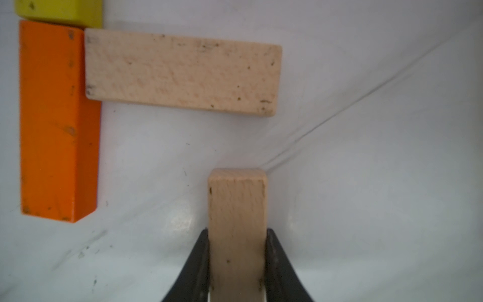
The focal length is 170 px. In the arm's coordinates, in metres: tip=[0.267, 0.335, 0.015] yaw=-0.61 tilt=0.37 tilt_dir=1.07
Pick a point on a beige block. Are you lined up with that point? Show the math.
Beige block: at (237, 198)
Where the gripper would land: (237, 241)
Gap right in the picture ≈ 0.001 m
Gap up in the picture ≈ 0.030 m
Picture right, in the arm's axes = (cos(yaw), sin(yaw)) = (cos(-0.61), sin(-0.61)) = (0.820, -0.573)
Picture up, in the arm's axes = (-sin(yaw), cos(yaw)) = (0.573, 0.820)
Move = gap right × picture right + gap up × picture up = 0.001 × (0.820, -0.573) + 0.030 × (0.573, 0.820) = (0.018, 0.024) m
Target = tip + move = (0.267, 0.335) + (0.018, 0.024) = (0.285, 0.359) m
Distance to move = √(0.018² + 0.024²) = 0.030 m
Lined up (within 0.02 m)? 0.030 ≥ 0.02, so no
